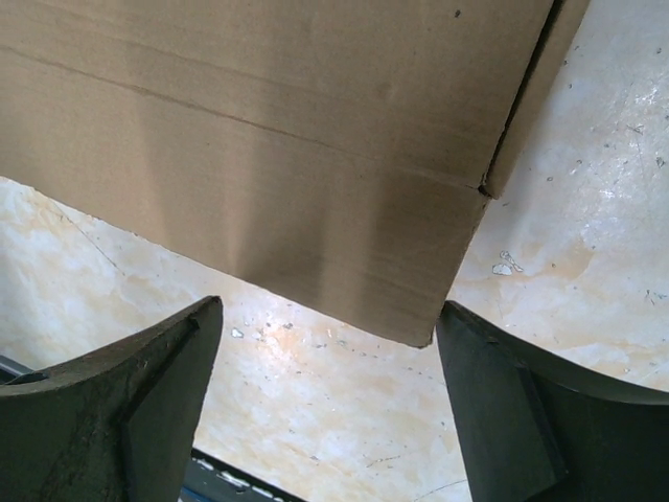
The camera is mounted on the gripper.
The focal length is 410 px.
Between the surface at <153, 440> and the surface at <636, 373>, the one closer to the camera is the surface at <153, 440>.
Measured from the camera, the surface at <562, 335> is 0.185 metres away.
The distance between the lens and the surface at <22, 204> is 0.289 metres.
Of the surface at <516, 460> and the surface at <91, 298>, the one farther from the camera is the surface at <91, 298>.
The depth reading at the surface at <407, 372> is 0.231 metres.
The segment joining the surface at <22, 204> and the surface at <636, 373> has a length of 0.384 metres.
